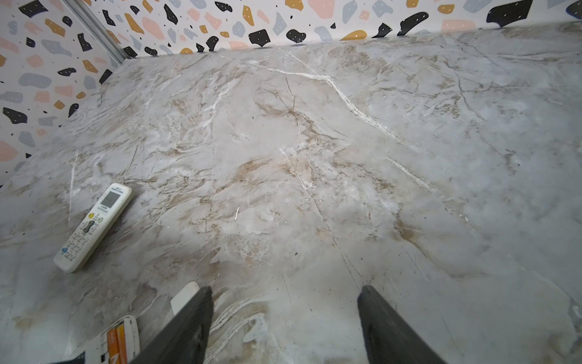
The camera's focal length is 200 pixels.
1. If you convert top-origin pixel y to y-up coordinates using y' = height - y, which has the smaller y', the open remote seen at (132, 334) or the keypad remote seen at (92, 227)?
the open remote
2. On a round trip from its current spot to the open remote seen at (132, 334) and back, does the gripper's return leg head left in the camera view?
no
